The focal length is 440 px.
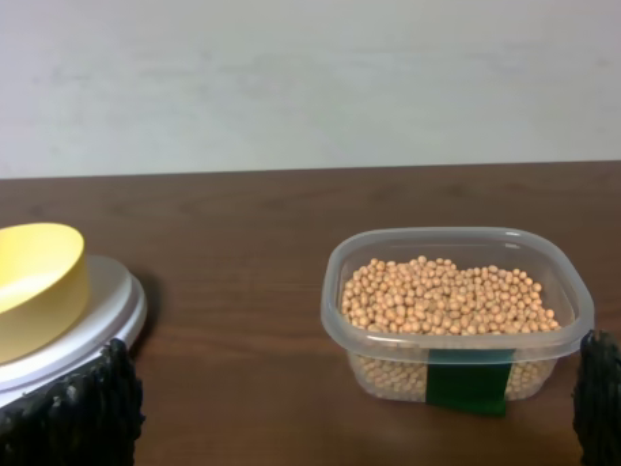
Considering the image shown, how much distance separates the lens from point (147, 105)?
60.5 centimetres

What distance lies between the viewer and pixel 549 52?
1.632 feet

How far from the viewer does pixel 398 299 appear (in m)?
0.278

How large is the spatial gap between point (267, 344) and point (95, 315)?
0.126 meters

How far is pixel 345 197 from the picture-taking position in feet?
1.759

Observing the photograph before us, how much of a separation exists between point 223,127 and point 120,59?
0.490 feet

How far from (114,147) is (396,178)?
0.397m

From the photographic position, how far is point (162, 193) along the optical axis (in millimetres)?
609

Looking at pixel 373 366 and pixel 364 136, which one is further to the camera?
pixel 364 136

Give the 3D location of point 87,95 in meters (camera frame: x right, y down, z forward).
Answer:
(-0.294, -0.183, 0.610)

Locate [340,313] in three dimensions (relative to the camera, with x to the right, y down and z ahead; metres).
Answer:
(0.019, 0.050, 0.273)

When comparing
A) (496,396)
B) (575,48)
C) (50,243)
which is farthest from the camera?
(575,48)

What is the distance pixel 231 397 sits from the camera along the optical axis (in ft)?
0.997

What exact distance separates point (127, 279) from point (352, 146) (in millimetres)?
341

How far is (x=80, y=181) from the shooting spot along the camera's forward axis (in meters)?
0.683

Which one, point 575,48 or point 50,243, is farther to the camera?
point 575,48

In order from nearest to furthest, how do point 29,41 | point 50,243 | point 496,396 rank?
point 496,396, point 50,243, point 29,41

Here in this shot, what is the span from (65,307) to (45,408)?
26.2cm

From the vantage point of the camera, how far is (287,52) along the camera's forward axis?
54.6 cm

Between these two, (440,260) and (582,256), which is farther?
(582,256)

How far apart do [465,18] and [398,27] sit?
7.7 cm

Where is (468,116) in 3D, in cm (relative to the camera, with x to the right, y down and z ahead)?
(20.4, -15.1, 55.2)

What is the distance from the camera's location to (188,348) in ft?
1.147
